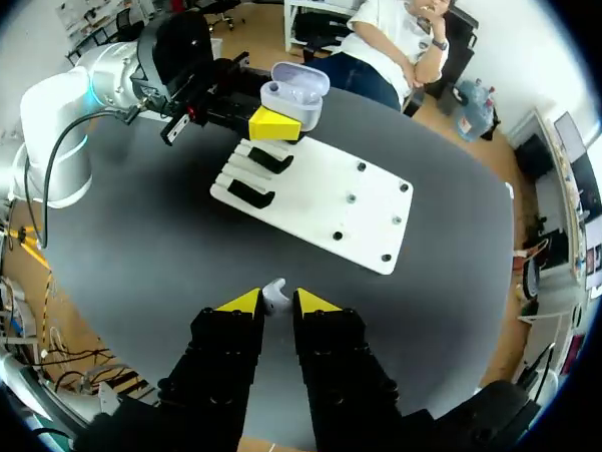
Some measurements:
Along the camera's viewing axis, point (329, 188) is 12 inches out.
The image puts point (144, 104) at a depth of 6 inches.
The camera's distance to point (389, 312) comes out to 11 inches.
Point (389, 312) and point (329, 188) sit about 8 inches from each other.
